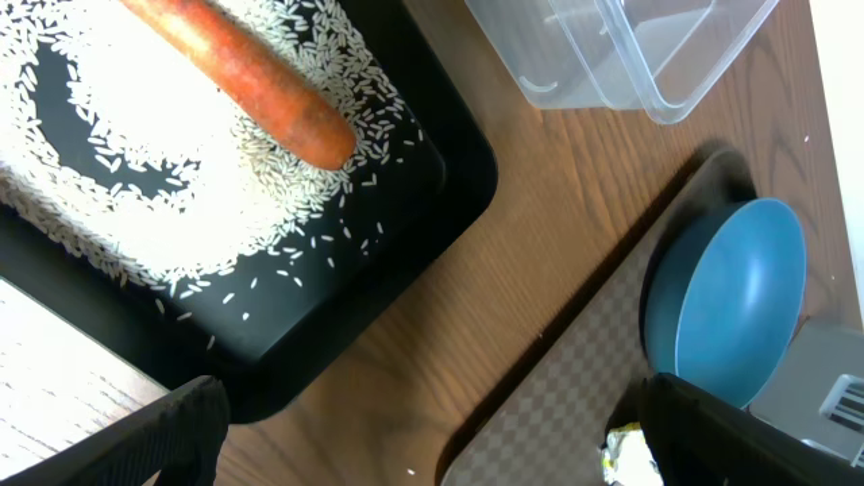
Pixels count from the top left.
For the part of the pale blue bowl seen at 726,285 to be deleted by the crop, which half of the frame should be trimmed off, right or left?
=> Right
Which of the gripper's sides, right or left, faces the carrot from the wrist camera's view?
=> Left
